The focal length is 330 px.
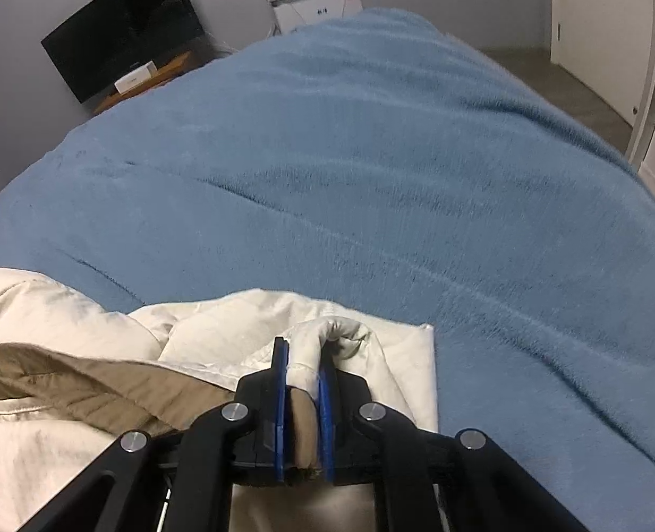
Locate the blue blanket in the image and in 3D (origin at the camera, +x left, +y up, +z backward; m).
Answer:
(410,177), at (-0.074, 0.078, -0.277)

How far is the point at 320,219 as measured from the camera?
10.93 inches

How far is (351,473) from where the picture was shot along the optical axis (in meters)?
0.064

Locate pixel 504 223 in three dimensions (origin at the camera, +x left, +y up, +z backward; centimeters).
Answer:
(-13.8, 3.3, -22.7)

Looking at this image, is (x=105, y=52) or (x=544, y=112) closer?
(x=544, y=112)

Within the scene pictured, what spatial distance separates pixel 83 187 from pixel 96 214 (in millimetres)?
127

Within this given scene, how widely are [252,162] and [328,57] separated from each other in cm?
25.3

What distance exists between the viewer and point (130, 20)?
938 millimetres

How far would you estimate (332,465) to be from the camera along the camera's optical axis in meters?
0.064

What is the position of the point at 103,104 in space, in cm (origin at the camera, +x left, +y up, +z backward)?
(98.1, 73.3, -108.4)

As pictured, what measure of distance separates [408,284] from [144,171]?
38.4 cm

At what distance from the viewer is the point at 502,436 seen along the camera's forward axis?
0.443ft

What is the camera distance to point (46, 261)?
13.84 inches

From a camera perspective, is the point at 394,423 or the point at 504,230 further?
the point at 504,230

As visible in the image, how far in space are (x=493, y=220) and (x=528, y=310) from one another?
0.258ft

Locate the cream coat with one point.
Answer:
(209, 335)

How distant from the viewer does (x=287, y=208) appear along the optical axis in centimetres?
29.3

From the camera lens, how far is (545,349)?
0.503 ft

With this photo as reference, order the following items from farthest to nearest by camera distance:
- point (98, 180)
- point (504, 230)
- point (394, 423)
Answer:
1. point (98, 180)
2. point (504, 230)
3. point (394, 423)
